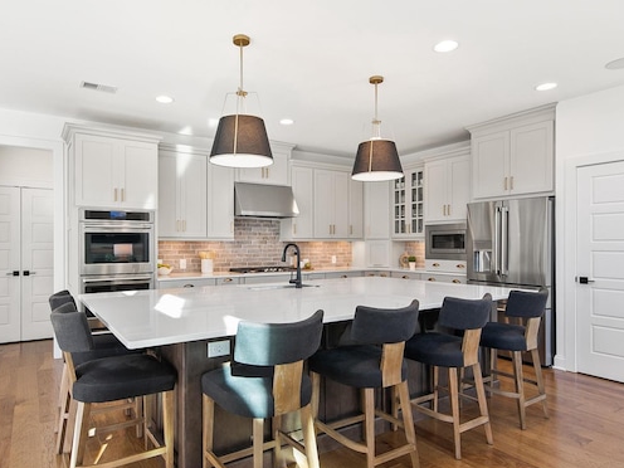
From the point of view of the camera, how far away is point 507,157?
15.7 feet

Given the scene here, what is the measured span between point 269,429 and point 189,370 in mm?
595

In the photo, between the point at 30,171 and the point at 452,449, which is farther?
the point at 30,171

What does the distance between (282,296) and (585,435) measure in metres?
2.16

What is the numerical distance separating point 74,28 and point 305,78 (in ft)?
5.72

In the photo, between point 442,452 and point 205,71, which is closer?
point 442,452

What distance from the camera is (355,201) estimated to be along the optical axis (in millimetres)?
6786

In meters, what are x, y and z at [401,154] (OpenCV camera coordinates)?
(1.35, -1.21, 6.58)

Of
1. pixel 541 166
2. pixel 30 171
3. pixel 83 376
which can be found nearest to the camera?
pixel 83 376

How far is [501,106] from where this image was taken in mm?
4427

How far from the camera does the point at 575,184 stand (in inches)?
166

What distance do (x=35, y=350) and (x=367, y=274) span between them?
4.60 meters

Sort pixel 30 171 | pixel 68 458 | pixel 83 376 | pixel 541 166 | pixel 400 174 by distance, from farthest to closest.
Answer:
1. pixel 30 171
2. pixel 541 166
3. pixel 400 174
4. pixel 68 458
5. pixel 83 376

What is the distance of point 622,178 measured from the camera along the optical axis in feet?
12.9

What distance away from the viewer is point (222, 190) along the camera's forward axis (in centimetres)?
543

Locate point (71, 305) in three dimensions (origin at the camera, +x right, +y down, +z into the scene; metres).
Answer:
(-1.34, 0.39, 2.29)

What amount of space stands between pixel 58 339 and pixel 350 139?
4537 mm

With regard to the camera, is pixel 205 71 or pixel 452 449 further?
pixel 205 71

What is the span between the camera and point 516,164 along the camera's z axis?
15.4 ft

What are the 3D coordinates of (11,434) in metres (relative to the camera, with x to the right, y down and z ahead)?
(-1.96, 1.31, 2.66)

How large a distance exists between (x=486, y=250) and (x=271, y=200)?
2.69 m

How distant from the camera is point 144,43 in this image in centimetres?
292

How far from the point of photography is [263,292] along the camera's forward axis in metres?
3.23
